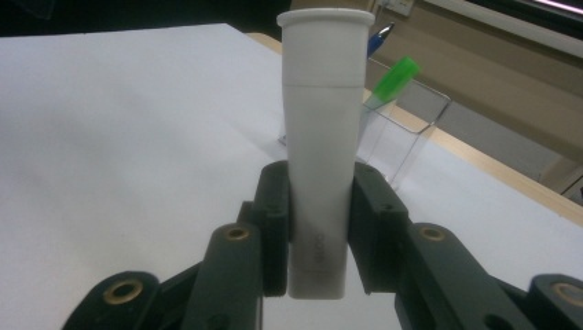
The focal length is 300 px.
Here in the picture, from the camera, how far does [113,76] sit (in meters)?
0.350

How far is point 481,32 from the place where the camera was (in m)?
1.378

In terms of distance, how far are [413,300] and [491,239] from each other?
0.270 metres

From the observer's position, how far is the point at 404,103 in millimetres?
271

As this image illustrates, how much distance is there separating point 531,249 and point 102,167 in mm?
391

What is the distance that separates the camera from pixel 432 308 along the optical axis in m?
0.053

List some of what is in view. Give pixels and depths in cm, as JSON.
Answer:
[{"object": "white cylindrical plastic marker", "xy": [323, 171], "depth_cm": 8.1}]

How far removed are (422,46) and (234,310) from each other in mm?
1782

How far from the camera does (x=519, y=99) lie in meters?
1.388

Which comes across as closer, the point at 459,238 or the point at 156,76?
the point at 459,238

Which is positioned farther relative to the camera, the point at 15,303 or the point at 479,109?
the point at 479,109

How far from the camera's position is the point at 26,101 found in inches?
11.18

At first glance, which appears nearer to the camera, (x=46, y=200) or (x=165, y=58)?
(x=46, y=200)

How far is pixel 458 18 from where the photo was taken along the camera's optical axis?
1.411 meters

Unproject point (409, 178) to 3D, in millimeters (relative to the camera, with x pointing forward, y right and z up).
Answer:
(323, 128, -14)

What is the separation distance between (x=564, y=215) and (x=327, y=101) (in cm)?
45.7

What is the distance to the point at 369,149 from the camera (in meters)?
0.247

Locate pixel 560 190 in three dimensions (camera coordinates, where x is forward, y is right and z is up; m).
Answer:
(1.358, 1.232, -0.117)
